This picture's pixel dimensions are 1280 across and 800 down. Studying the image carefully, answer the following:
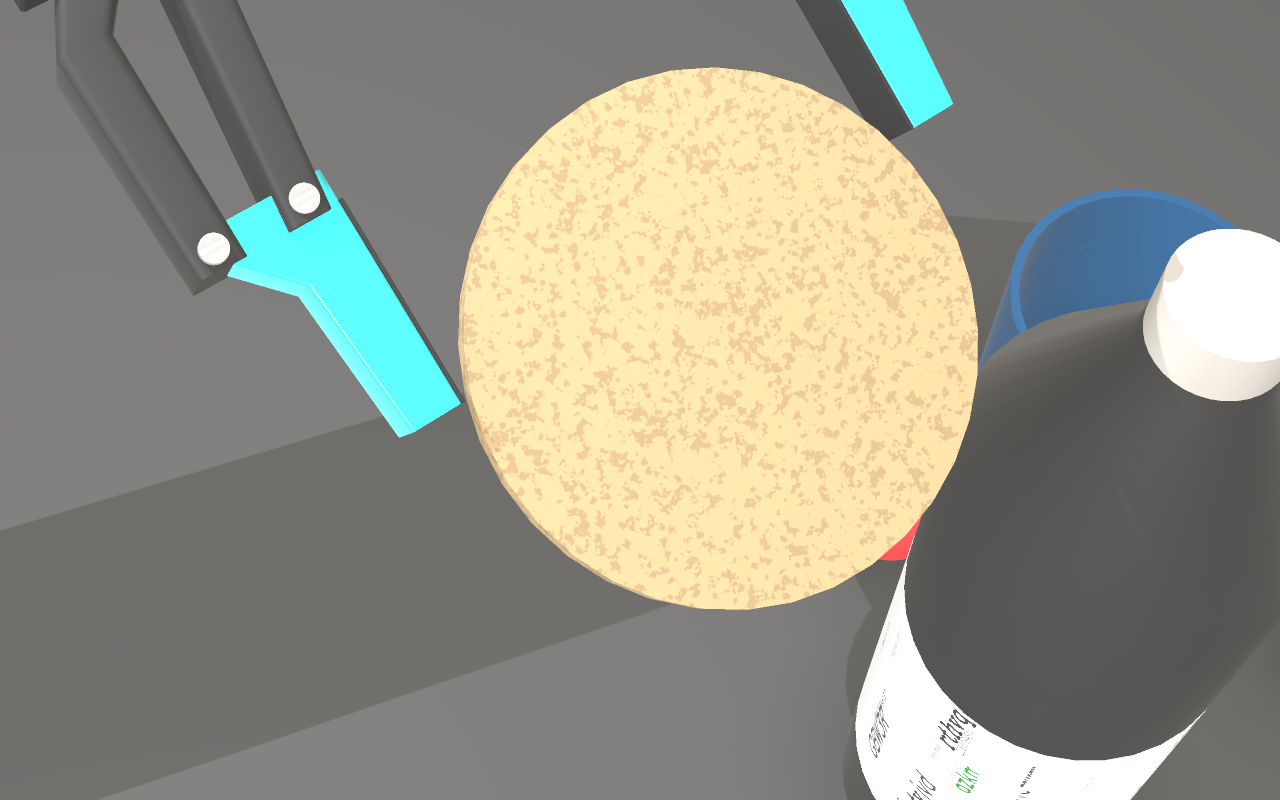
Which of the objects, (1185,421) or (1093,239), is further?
(1093,239)

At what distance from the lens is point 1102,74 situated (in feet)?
2.556

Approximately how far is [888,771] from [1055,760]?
91mm

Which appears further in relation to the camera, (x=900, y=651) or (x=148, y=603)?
(x=148, y=603)

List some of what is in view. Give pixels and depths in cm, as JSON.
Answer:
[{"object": "coaster", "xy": [718, 339], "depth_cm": 30.0}]

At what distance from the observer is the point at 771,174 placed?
305 mm

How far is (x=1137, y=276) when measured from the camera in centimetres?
67.4

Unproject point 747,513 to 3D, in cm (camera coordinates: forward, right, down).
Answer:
(29.9, 1.7, 1.8)

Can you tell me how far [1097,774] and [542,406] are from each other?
0.261m

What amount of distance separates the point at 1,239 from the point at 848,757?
38.1 cm

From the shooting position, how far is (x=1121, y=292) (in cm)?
68.5

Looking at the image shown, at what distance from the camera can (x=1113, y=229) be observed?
0.651 meters

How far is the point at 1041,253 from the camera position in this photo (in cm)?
64.6

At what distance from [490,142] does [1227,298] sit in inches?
17.29

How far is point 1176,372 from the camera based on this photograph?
37.1cm

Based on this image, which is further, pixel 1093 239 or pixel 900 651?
pixel 1093 239

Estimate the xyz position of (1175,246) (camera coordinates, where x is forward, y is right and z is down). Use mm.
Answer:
(651, 184, -53)

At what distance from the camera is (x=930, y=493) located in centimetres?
30.9
